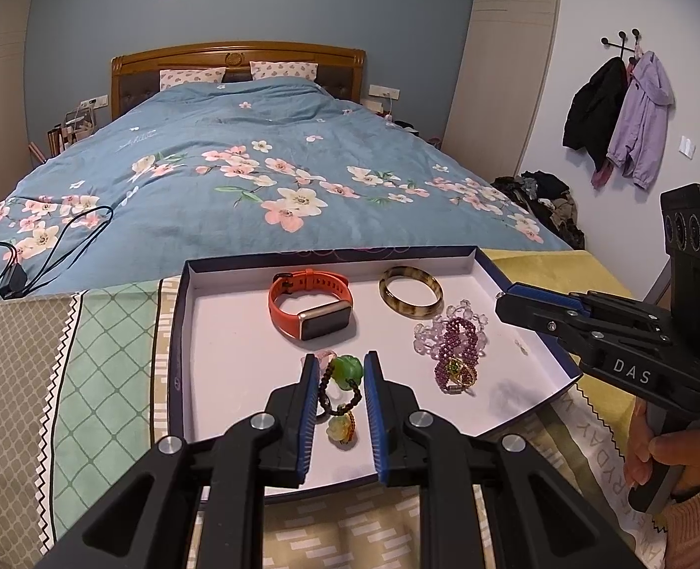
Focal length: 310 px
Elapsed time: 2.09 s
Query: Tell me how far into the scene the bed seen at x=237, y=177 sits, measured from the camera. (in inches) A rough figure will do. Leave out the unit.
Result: 21
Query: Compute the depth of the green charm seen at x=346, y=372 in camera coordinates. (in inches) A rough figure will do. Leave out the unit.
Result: 5
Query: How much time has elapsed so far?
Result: 2.09 seconds
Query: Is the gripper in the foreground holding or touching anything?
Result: A dark beaded bracelet with a green charm is between its jaws, though it's not clear whether they are touching it.
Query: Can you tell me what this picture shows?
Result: A bedroom with a blue floral bed, and in front of it a shallow white tray of bracelets and a smartwatch with black grippers reaching in.
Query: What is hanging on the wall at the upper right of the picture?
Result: Jackets on a hook rack
